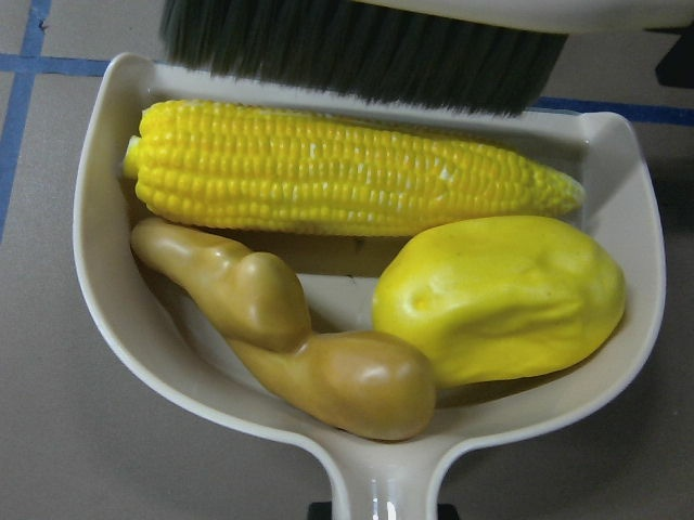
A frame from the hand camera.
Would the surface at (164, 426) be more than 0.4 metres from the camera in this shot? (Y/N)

N.

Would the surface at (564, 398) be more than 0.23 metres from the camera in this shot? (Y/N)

N.

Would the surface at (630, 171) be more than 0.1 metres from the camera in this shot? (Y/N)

Y.

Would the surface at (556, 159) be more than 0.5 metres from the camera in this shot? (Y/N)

N.

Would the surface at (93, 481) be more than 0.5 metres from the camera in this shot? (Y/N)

N.

